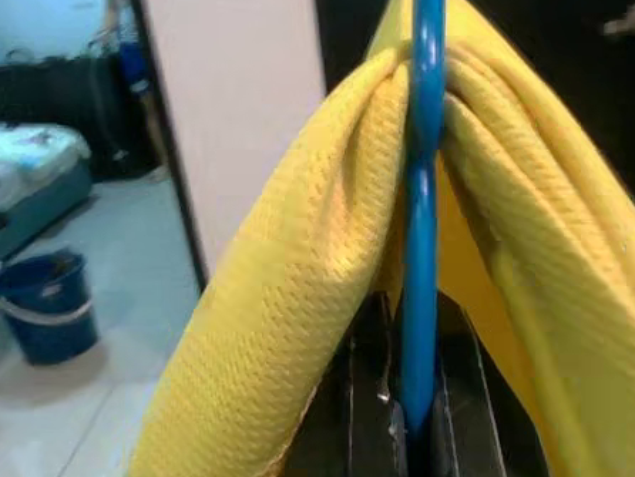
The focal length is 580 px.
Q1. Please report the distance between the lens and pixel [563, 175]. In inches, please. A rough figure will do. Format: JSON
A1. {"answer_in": 3}

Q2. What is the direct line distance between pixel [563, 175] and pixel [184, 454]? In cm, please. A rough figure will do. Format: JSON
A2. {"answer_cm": 7}

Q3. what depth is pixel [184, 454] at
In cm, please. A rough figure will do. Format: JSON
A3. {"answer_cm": 8}

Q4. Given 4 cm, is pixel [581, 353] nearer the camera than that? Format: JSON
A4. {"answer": false}

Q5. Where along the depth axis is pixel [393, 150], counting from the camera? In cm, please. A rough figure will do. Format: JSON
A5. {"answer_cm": 8}

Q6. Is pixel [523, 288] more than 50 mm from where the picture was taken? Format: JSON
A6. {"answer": true}

